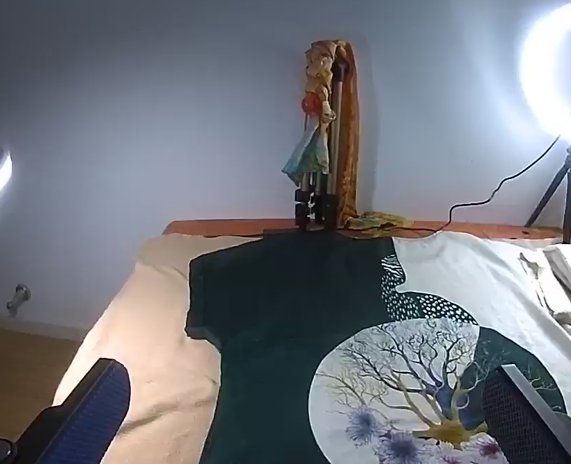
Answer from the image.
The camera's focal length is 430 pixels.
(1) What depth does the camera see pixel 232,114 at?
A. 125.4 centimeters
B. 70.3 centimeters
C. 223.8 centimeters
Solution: B
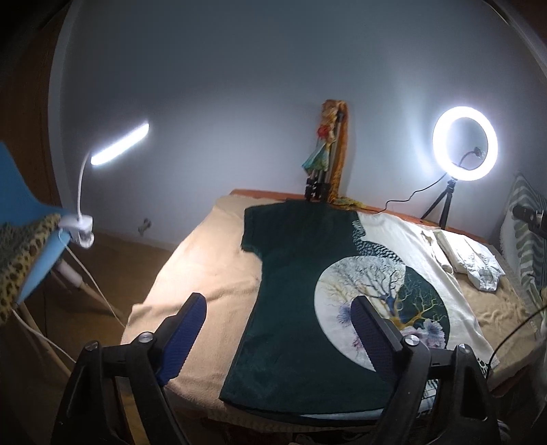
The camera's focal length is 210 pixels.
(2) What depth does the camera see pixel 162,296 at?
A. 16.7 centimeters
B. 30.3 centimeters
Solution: B
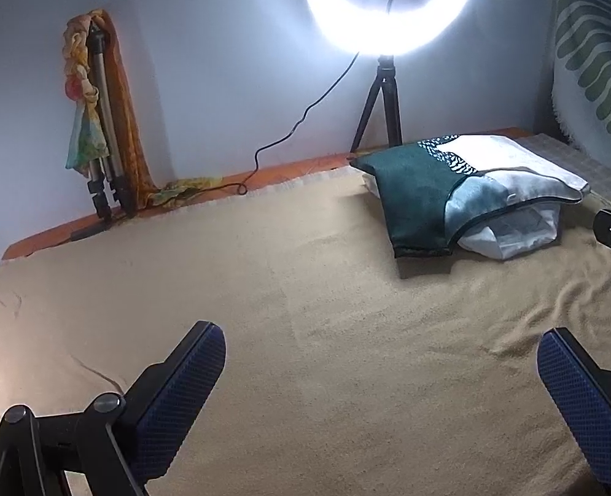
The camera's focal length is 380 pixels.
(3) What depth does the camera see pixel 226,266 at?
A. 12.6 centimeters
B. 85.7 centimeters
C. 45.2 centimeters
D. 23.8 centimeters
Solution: C
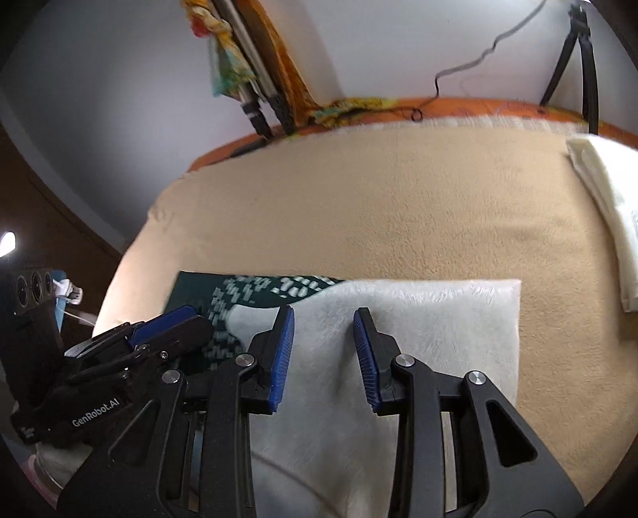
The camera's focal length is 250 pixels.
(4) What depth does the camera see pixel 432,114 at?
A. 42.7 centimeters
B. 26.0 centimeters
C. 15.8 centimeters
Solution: B
